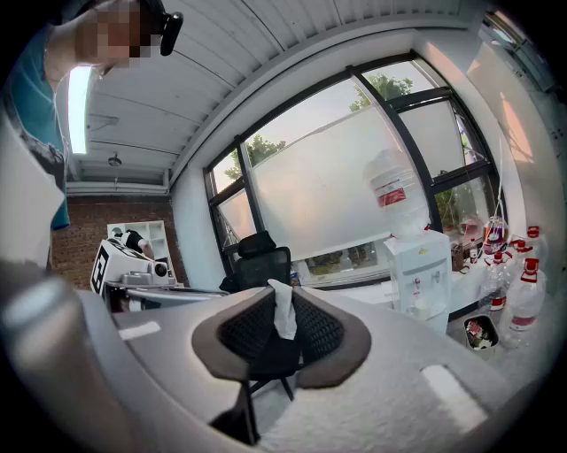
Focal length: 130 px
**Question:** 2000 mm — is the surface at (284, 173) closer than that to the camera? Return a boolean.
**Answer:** True

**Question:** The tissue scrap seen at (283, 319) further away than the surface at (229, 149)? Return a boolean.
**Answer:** False

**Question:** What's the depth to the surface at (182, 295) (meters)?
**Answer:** Approximately 0.092 m.

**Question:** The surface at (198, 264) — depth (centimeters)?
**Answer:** Roughly 192.3 cm from the viewpoint.

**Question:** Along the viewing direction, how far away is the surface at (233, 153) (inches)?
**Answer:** 70.1 in.

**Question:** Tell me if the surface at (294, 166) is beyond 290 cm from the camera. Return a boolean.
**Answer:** False

